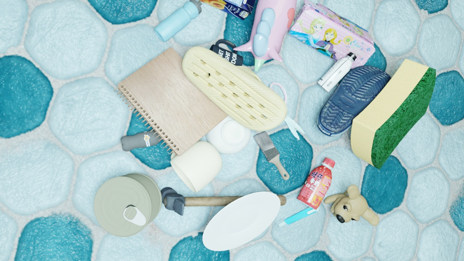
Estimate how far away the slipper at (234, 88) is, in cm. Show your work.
Opposite edges: (188, 49), (276, 127)
True size parallel to the image plane ≈ 26.7 cm
Size in pixels = √((276 - 188)² + (127 - 49)²) = 118 px
Focal length ≈ 330 px
Distance from the camera = focal length × true size / size in pixels = 330 × 26.7 / 118 = 74.7 cm
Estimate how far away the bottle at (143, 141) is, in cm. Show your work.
Opposite edges: (122, 146), (160, 137)
True size parallel to the image plane ≈ 9.2 cm
Size in pixels = √((160 - 122)² + (146 - 137)²) = 39 px
Distance from the camera = focal length × true size / size in pixels = 330 × 9.2 / 39 = 77.8 cm
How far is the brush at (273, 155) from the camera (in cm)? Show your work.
Opposite edges: (259, 133), (287, 180)
True size parallel to the image plane ≈ 14.4 cm
Size in pixels = √((287 - 259)² + (180 - 133)²) = 55 px
Distance from the camera = focal length × true size / size in pixels = 330 × 14.4 / 55 = 86.4 cm
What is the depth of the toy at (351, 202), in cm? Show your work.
Opposite edges: (349, 186), (376, 225)
True size parallel to the image plane ≈ 12.8 cm
Size in pixels = √((376 - 349)² + (225 - 186)²) = 47 px
Distance from the camera = focal length × true size / size in pixels = 330 × 12.8 / 47 = 89.9 cm
